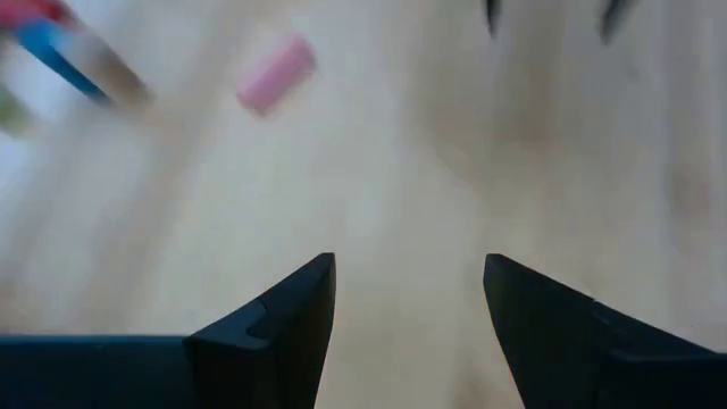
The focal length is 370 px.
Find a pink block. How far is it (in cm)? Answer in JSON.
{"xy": [274, 74], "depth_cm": 31.3}
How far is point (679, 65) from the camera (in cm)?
32.1
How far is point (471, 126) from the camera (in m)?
0.308
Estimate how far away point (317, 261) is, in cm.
9.7
